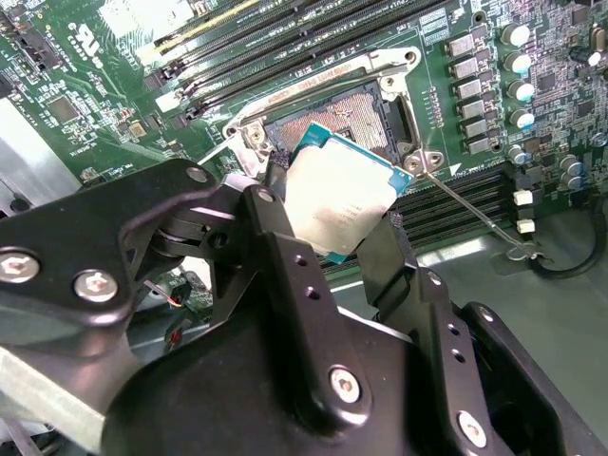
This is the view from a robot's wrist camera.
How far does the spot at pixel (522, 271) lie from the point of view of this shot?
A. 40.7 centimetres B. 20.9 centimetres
B
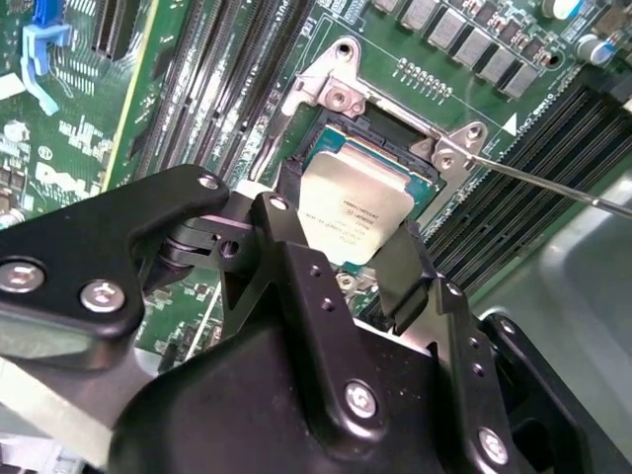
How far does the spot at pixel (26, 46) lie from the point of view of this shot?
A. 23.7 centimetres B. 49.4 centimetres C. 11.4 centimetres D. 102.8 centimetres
C
